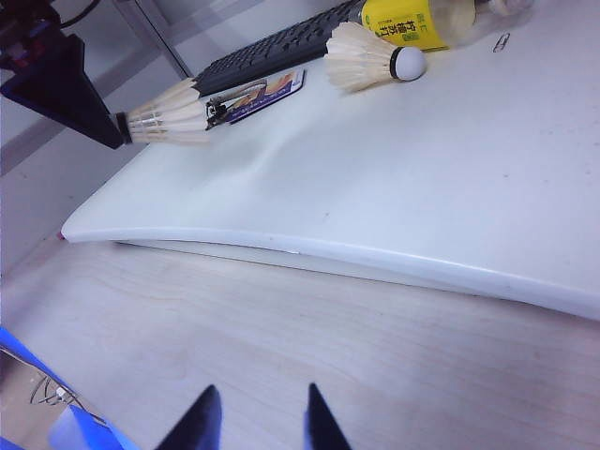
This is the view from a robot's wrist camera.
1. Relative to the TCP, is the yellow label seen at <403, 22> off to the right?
Yep
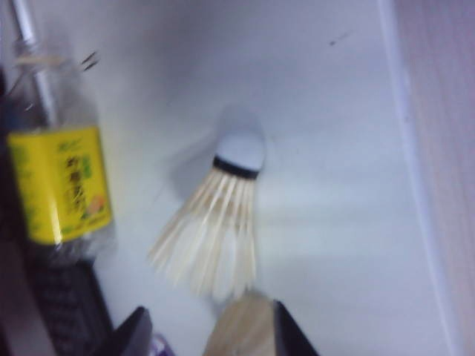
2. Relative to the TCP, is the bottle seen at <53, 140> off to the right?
Nope
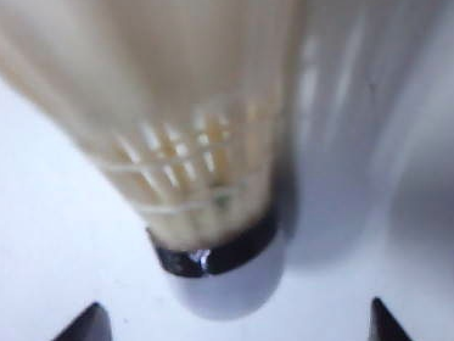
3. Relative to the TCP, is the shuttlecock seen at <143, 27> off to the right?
Nope
